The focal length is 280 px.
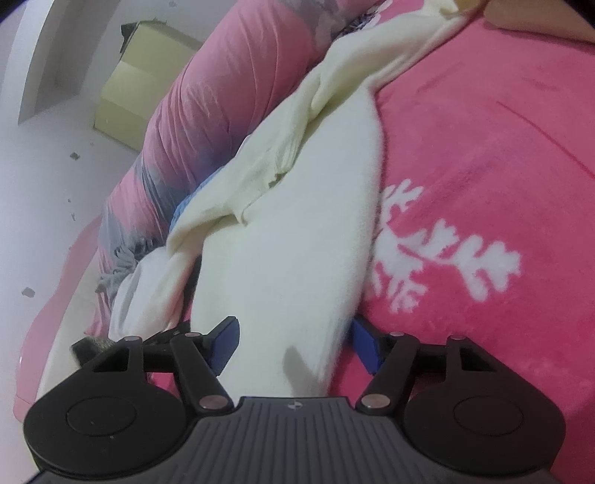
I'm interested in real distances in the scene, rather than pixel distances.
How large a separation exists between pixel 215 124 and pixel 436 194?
602 mm

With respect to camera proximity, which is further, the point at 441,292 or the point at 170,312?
the point at 170,312

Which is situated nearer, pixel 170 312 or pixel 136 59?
pixel 170 312

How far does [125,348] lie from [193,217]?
40.2cm

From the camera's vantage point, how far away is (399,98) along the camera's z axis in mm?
230

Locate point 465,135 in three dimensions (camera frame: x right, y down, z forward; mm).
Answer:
(108, -77, 142)

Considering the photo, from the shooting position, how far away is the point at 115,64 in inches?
68.07

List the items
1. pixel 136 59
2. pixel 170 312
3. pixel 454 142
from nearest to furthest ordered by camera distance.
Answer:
pixel 454 142, pixel 170 312, pixel 136 59

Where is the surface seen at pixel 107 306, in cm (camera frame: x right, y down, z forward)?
(-64.5, 17.2, 78.8)

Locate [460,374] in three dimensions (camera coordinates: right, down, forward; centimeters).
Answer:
(4.5, 3.3, 6.2)

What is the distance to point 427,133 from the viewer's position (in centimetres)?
17.4

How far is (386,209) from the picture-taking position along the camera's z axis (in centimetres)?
17.5

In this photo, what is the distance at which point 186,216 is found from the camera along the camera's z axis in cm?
45.8

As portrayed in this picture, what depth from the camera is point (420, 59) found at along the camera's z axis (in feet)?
0.749

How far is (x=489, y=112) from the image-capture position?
0.129m

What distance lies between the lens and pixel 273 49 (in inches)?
19.75

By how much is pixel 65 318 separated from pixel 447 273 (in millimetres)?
1509

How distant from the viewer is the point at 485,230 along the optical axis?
0.108 metres

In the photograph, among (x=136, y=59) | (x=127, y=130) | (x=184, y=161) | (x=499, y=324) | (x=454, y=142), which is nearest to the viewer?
(x=499, y=324)

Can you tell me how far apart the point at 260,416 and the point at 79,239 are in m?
1.777

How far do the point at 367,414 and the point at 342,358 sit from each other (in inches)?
3.30

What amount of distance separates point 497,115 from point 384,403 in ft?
0.570

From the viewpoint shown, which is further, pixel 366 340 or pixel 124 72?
pixel 124 72
